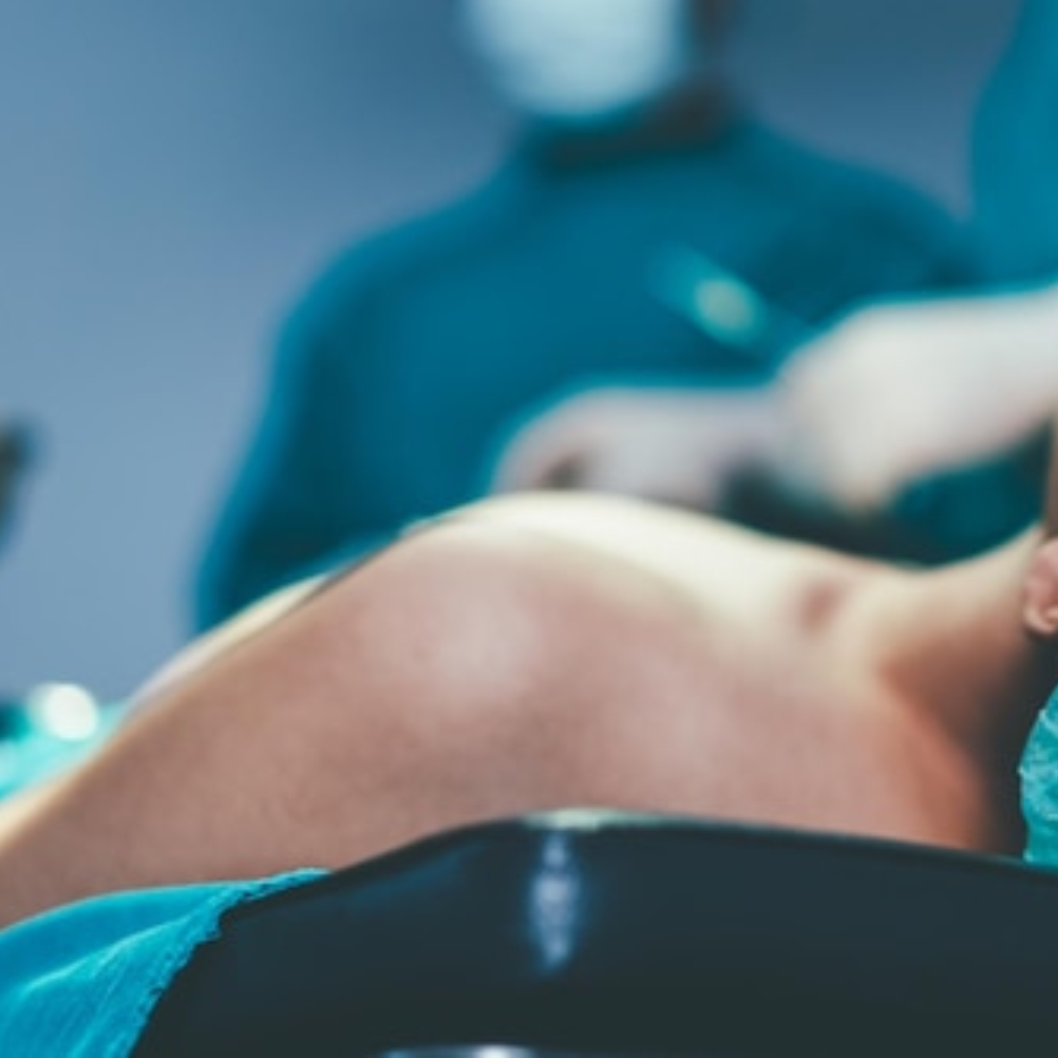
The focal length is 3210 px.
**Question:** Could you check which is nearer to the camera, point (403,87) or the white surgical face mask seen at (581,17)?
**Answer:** the white surgical face mask seen at (581,17)

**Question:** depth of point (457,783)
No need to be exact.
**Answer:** approx. 98 centimetres

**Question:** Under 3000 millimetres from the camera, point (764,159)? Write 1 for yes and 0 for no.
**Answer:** 1

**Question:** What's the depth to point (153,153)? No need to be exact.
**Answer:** approx. 225 centimetres

